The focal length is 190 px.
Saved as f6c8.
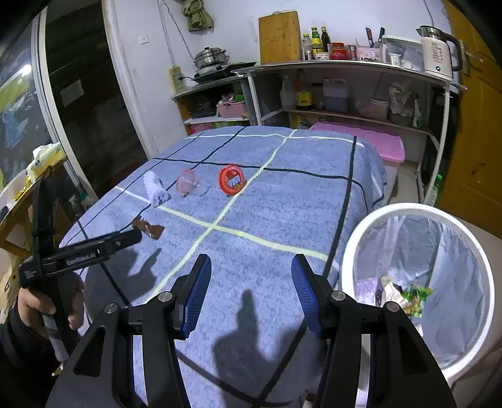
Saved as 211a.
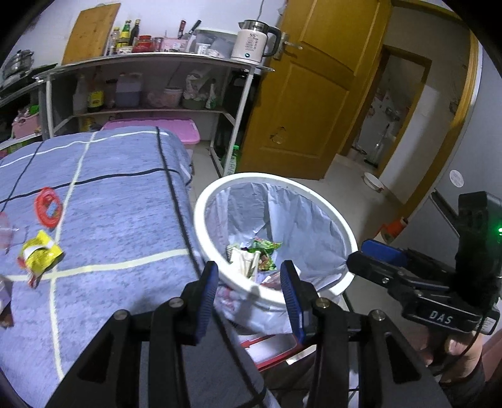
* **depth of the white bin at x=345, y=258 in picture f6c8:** 181 mm
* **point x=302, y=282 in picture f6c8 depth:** 96 mm
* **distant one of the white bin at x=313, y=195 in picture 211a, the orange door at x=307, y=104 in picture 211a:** The orange door
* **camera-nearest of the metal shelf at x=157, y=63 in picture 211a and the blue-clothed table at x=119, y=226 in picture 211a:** The blue-clothed table
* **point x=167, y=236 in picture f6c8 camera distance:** 267 mm
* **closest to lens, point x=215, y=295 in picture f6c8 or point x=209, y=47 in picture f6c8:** Point x=215, y=295 in picture f6c8
